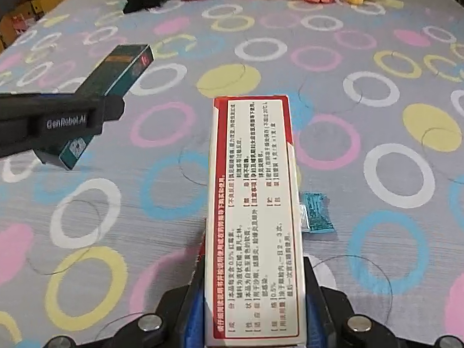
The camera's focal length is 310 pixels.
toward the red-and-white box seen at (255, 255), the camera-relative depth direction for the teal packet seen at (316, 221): closer
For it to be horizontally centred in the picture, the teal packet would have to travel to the left.
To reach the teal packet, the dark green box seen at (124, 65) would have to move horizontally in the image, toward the right.
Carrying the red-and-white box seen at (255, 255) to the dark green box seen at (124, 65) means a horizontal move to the left in the frame.
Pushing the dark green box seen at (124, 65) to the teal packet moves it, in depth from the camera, farther
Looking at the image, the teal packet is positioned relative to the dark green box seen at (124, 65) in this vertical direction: down.
